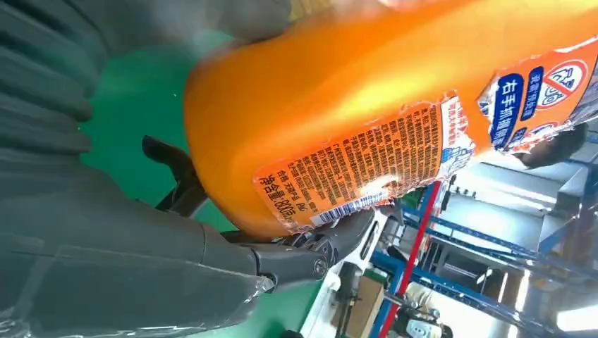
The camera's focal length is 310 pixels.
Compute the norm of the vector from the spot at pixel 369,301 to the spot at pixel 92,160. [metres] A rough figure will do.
1.08
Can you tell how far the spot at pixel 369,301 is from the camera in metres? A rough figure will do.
1.11
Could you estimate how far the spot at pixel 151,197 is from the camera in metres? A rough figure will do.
0.30
